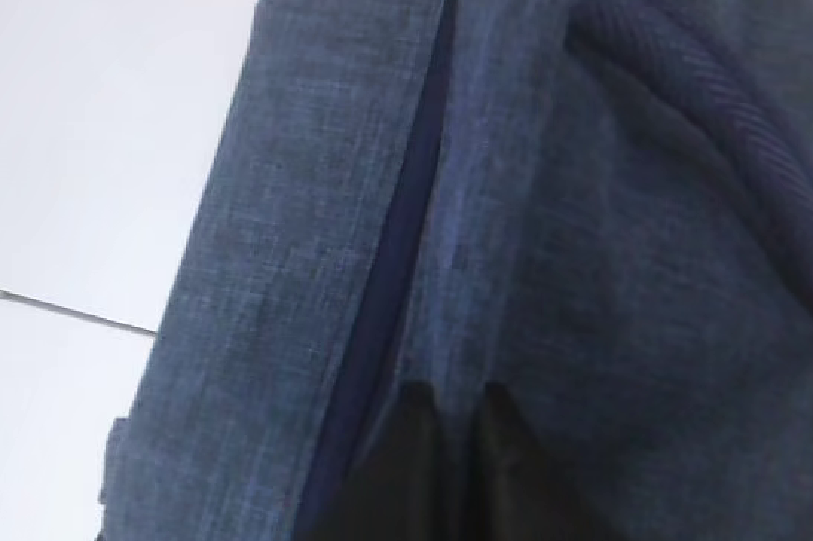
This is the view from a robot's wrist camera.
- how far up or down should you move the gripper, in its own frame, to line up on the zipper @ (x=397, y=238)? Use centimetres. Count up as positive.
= +3.7
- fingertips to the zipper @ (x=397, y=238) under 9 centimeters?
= Yes.
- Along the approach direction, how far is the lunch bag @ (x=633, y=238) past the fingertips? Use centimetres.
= 2.1
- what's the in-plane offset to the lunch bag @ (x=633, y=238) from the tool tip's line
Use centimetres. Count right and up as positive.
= (+3.1, +3.1)
